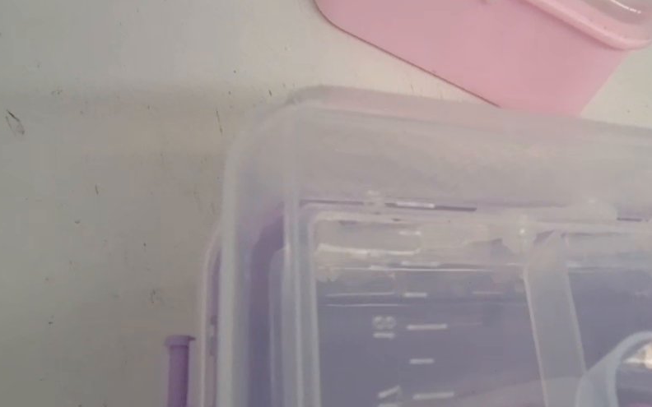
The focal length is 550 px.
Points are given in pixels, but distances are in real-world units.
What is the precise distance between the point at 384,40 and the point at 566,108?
0.094 meters

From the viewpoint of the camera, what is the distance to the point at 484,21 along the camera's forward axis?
0.237 m

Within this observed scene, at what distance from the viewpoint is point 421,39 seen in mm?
262

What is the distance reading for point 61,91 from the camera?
25.0 cm

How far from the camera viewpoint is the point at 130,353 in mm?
204

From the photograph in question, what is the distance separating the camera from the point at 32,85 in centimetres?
25.0

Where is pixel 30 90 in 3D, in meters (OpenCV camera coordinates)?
(-0.106, -0.038, 0.248)

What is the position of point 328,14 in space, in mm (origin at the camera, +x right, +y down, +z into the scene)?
(5, -82, 277)

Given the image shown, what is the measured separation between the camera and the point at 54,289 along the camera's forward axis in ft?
0.696

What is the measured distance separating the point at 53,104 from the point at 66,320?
0.272ft

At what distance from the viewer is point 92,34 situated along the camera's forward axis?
26.6 cm

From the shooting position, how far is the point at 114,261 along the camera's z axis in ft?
0.718

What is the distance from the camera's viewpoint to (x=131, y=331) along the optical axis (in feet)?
0.680

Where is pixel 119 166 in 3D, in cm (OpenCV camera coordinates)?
(-7.4, -1.1, 23.8)
